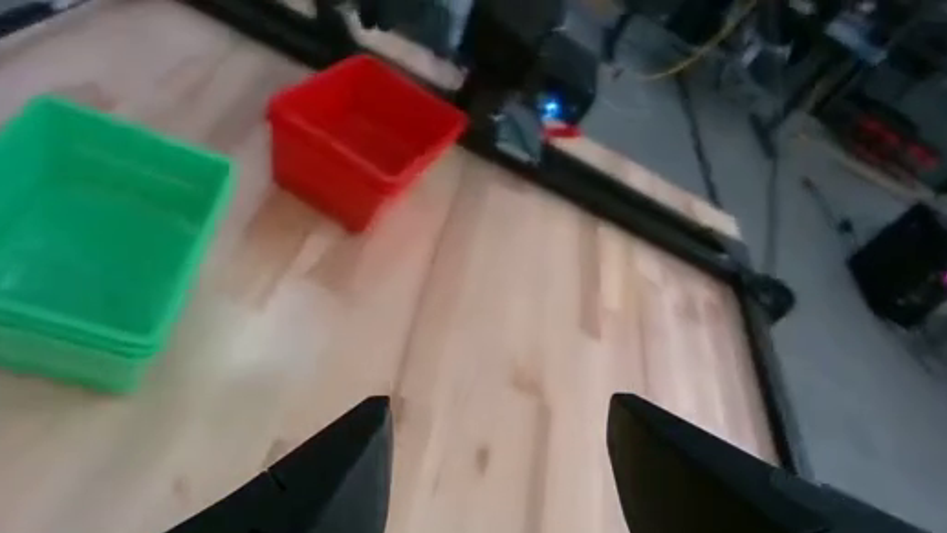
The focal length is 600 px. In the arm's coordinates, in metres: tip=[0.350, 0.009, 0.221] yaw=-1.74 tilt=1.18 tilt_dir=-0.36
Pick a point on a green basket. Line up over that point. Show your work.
Green basket: pixel (37, 266)
Where the gripper would land: below the picture
Offset right in the picture ≈ -0.182 m
Offset up in the picture ≈ 0.204 m
Picture right, in the arm's axes = (cos(yaw), sin(yaw)) = (cos(-1.74), sin(-1.74)) = (-0.168, -0.986)
Picture up, in the arm's axes = (-sin(yaw), cos(yaw)) = (0.986, -0.168)
Move = offset right · picture right + offset up · picture up = -0.182 · (-0.168, -0.986) + 0.204 · (0.986, -0.168) = (0.232, 0.145) m
New position = tip + move = (0.350, 0.009) + (0.232, 0.145) = (0.582, 0.154) m
Distance to move = √(0.232² + 0.145²) = 0.274 m
Lined up before the move (within 0.02 m)? 0.274 ≥ 0.02, so no
